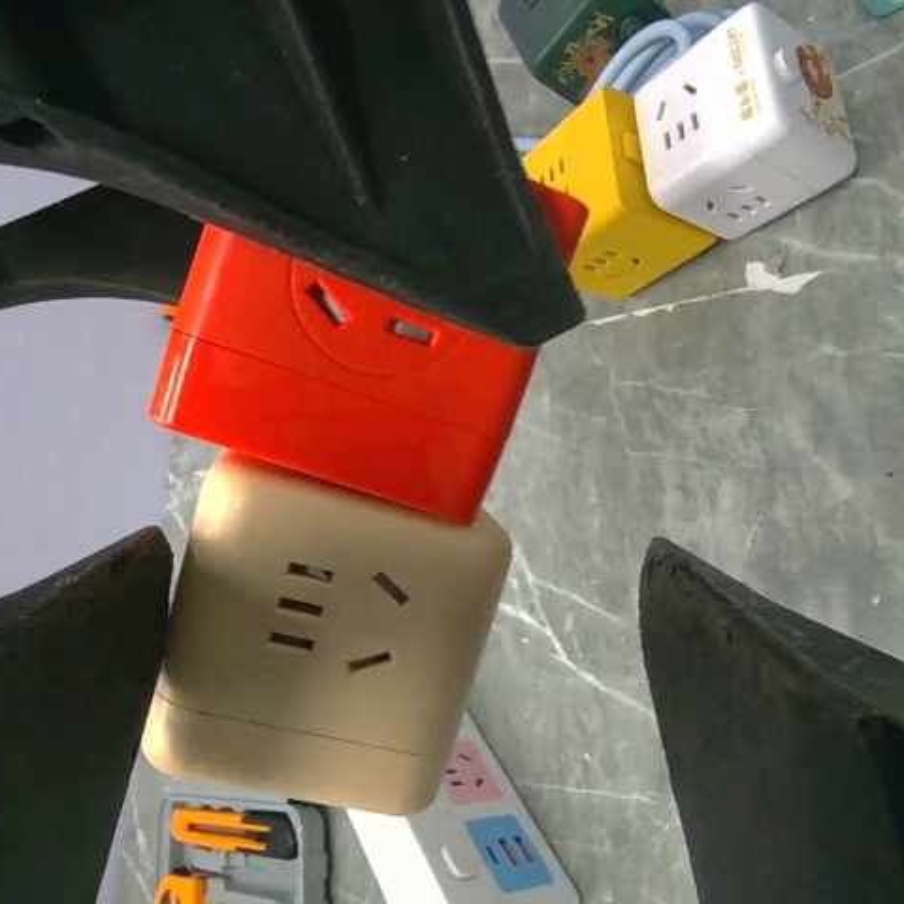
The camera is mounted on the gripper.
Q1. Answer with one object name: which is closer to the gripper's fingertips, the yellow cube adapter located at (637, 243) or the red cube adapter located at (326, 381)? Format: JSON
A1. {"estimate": "red cube adapter"}

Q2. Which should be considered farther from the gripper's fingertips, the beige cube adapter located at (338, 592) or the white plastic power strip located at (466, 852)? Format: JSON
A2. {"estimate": "white plastic power strip"}

